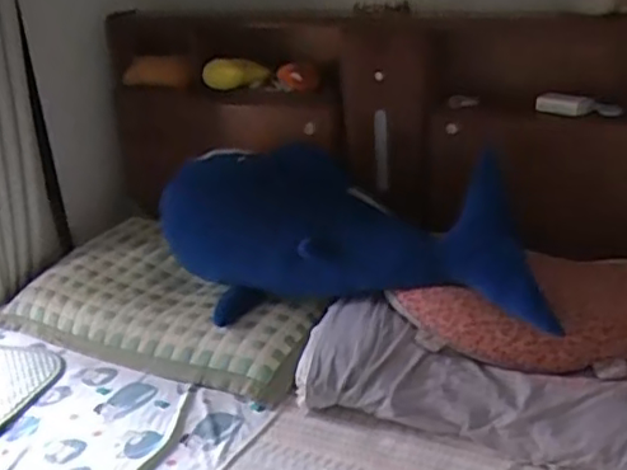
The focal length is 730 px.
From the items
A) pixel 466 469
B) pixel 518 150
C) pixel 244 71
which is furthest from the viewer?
pixel 244 71

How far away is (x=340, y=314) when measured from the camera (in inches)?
51.94

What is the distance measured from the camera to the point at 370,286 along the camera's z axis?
134.7 cm

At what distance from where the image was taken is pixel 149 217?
1.831 metres

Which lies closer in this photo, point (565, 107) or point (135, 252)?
point (565, 107)

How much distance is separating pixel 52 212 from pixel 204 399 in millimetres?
656

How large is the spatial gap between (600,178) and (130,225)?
3.535 feet

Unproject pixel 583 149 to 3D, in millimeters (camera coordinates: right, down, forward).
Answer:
(491, -157, 1320)

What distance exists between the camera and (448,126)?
4.546 feet

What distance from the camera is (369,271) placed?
1.319 metres

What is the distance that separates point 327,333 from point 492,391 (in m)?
0.323

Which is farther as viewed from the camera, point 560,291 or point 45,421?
point 45,421

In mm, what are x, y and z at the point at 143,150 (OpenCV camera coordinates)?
(-404, -201, 1767)

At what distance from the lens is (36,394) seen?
136.1cm

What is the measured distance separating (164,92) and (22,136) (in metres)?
0.318

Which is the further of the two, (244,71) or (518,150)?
(244,71)

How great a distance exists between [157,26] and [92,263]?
53.7cm

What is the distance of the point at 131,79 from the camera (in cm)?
171.4

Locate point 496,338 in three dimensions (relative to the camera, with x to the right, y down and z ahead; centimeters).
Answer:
(29.0, 16.4, 115.1)

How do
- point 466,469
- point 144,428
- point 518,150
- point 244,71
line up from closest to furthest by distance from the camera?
point 466,469 → point 144,428 → point 518,150 → point 244,71

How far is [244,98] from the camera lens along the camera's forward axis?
161.3 cm

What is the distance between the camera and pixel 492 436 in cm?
111.6

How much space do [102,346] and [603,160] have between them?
103.0cm
